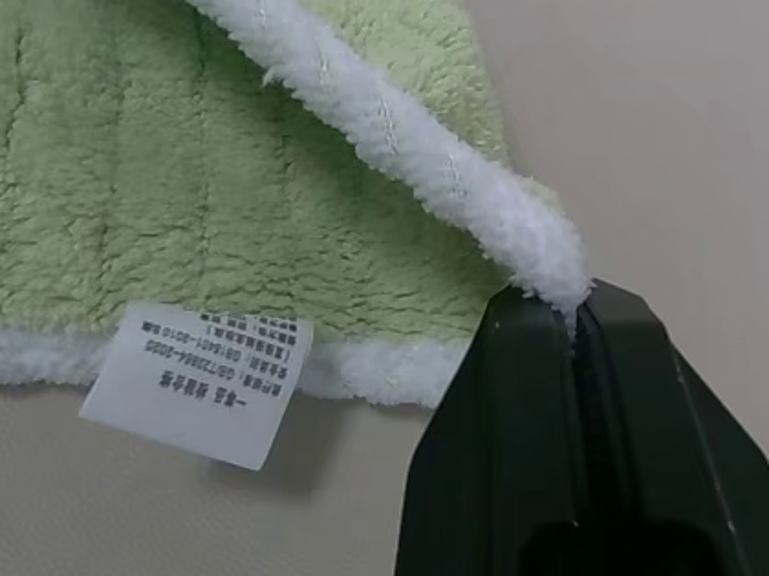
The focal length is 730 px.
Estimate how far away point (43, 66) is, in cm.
9.9
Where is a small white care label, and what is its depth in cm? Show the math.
Position in the image: (200, 383)
Edge pixels: (111, 344), (288, 399)
Size in the image = sqrt((288 - 111)**2 + (399 - 344)**2) = 185 px
True size ~ 2.4 cm
Distance from the camera = focal length * true size / size in the image = 730 * 2.4 / 185 = 9.5 cm
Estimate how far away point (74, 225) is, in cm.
9.7
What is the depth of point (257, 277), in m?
0.101
